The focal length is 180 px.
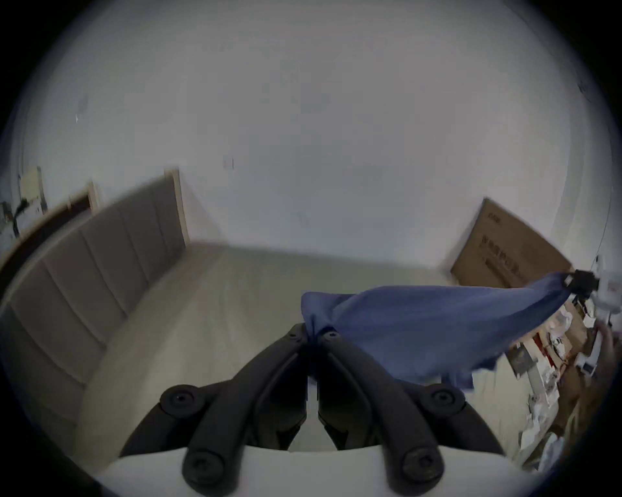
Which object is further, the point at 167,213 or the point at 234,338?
the point at 167,213

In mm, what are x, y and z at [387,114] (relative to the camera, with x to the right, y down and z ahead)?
(283, -499, 524)

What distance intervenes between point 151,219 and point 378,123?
0.925 metres

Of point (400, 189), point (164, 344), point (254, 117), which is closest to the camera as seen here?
point (164, 344)

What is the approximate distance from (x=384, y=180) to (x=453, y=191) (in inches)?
14.62

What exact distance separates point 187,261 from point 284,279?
439 mm

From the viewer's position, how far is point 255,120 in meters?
0.552

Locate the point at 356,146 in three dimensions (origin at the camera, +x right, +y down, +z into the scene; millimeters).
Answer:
(169, -382, 602)

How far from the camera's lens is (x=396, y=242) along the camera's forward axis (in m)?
0.823

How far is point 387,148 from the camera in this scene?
0.596m

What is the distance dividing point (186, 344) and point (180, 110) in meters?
0.874

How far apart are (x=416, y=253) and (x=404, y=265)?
9.0 cm

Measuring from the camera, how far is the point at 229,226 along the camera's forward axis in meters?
0.794

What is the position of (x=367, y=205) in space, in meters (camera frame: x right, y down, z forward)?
(0.233, -0.183, 0.728)

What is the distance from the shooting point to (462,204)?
69.5cm

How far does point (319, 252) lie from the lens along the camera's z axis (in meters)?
0.861

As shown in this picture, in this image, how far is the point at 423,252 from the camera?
84.9cm

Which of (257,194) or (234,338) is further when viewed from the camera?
(257,194)

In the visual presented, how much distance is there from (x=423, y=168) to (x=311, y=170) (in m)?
0.466

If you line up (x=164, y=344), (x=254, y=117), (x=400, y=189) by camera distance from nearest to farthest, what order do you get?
(x=164, y=344) → (x=254, y=117) → (x=400, y=189)

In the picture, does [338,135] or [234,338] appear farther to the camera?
[338,135]

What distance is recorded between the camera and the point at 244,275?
663 millimetres

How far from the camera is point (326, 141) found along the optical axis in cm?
59.8
